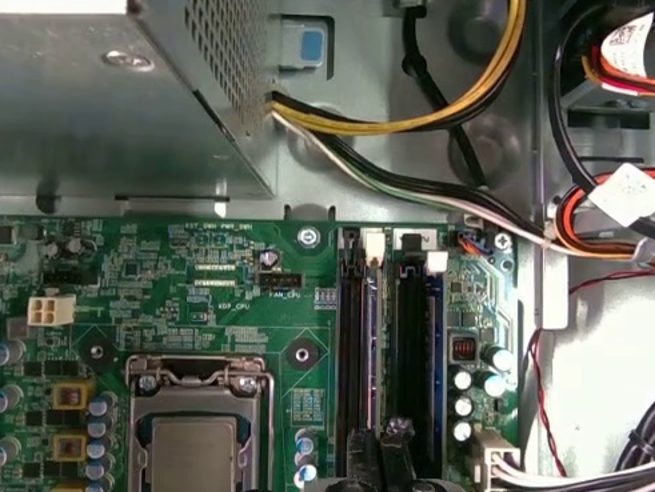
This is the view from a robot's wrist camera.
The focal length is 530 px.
the green motherboard at (x=228, y=280) camera depth (cm) = 19.8
deeper of the metal power supply box at (x=82, y=67) and the processor socket at (x=194, y=454) = processor socket
the processor socket at (x=194, y=454)–the green motherboard at (x=228, y=280) distance (cm) = 6.3
sensor-to-surface at (x=12, y=88) distance (cm) = 8.3
